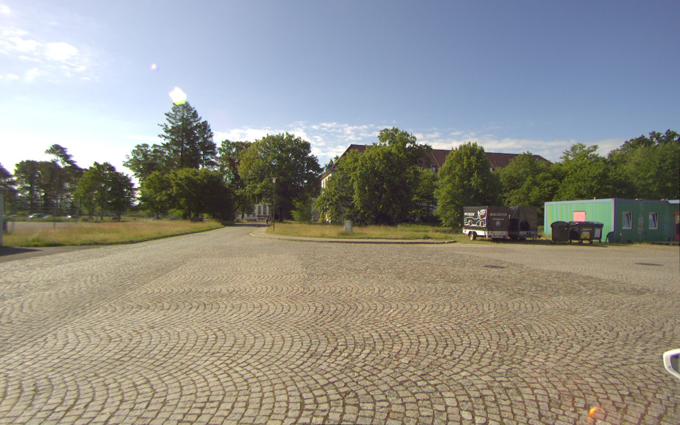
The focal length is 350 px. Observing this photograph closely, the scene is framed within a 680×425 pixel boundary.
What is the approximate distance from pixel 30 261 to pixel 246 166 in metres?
64.0

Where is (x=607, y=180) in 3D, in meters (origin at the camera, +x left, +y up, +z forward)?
(-36.13, 4.55, 47.54)

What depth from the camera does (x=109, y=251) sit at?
48.5 ft

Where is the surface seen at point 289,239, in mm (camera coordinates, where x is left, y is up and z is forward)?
(3418, -1546, 22494)

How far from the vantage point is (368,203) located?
4591 cm

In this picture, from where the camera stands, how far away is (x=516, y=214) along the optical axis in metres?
23.9

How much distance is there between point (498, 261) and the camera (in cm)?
1231

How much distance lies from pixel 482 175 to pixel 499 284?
43.8 meters

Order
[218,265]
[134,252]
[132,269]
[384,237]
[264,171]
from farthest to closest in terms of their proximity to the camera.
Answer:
[264,171] → [384,237] → [134,252] → [218,265] → [132,269]

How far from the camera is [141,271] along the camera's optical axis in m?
9.09

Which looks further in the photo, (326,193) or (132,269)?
(326,193)

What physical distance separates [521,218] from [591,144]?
67712mm

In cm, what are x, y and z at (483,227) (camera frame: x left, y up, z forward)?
(-941, -80, 2334)

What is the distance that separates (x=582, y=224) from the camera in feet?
75.8

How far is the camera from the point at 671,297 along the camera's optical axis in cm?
686

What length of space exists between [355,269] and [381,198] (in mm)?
29608

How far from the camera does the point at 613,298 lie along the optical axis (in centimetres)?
668

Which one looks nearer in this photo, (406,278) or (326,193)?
(406,278)

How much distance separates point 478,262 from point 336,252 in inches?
215

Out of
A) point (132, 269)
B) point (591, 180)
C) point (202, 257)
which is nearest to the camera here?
point (132, 269)

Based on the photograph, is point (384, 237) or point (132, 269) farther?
point (384, 237)

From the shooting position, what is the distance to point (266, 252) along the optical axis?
14.2 meters

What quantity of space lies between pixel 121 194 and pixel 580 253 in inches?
3001
